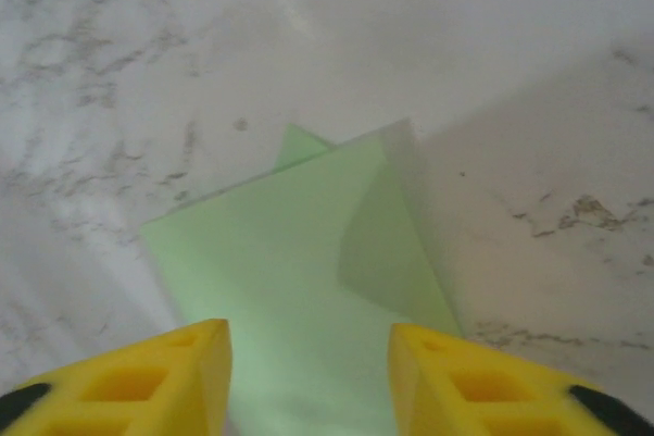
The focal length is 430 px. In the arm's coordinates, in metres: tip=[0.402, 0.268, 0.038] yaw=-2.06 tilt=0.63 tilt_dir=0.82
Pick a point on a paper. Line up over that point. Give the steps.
Paper: at (304, 256)
Where the gripper would land: (363, 297)
Gap right in the image ≈ -0.018 m
Gap up in the image ≈ 0.006 m
Image right, in the arm's axes = (cos(yaw), sin(yaw)) = (cos(-2.06), sin(-2.06)) = (-0.470, -0.883)
Image up, in the arm's axes = (-sin(yaw), cos(yaw)) = (0.883, -0.470)
Move = gap right × image right + gap up × image up = -0.018 × (-0.470, -0.883) + 0.006 × (0.883, -0.470) = (0.014, 0.013) m
New position = tip + move = (0.402, 0.268) + (0.014, 0.013) = (0.416, 0.281) m
Length of the move = √(0.014² + 0.013²) = 0.019 m
Lined up before moving (within 0.02 m)? 0.019 < 0.02, so yes
